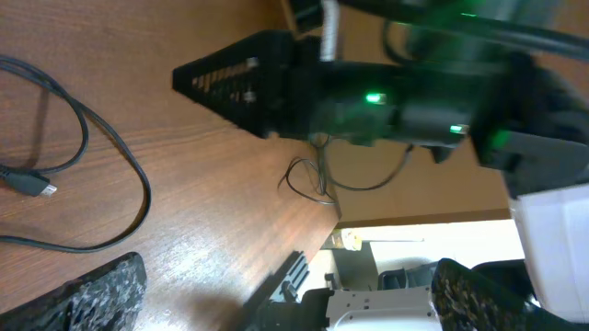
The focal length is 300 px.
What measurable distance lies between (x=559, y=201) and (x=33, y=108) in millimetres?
487

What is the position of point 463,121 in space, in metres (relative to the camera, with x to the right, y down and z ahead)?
(0.111, -0.029, 0.197)

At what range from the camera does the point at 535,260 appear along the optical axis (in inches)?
10.04

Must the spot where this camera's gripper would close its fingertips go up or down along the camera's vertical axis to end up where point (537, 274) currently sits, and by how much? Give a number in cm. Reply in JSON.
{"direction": "down", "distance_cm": 6.3}

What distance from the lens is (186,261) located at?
449 millimetres

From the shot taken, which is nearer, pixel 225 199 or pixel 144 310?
pixel 144 310

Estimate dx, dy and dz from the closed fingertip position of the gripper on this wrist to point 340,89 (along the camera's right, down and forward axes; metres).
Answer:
(0.031, -0.084, 0.103)

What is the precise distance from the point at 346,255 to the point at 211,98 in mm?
2863

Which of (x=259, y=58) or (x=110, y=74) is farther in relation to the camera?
(x=110, y=74)

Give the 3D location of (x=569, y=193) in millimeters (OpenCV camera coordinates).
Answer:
(188, 19, 203)

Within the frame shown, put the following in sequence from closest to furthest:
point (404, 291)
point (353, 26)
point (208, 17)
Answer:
point (404, 291) → point (208, 17) → point (353, 26)

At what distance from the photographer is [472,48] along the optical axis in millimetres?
174

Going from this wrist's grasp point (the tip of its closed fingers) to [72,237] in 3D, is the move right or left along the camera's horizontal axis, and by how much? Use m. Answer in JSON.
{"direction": "left", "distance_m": 0.244}

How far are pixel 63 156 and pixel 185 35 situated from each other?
311mm

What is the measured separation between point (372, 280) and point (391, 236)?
19.29 inches

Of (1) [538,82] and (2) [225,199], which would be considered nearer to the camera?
(1) [538,82]

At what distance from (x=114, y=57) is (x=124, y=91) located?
48mm

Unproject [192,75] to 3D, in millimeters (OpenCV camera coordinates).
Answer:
(-69, -61, 201)

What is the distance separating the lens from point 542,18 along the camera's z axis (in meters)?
0.16

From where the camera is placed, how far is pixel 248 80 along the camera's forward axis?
0.19 m

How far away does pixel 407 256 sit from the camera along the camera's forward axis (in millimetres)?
2589

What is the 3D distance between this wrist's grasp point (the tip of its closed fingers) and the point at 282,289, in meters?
0.55

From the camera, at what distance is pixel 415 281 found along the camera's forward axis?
2330 mm

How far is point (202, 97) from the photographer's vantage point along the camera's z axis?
20.2 cm

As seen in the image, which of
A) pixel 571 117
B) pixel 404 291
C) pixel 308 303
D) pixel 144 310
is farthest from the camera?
pixel 308 303

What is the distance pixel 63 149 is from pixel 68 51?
124mm

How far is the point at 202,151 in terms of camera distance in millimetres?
521
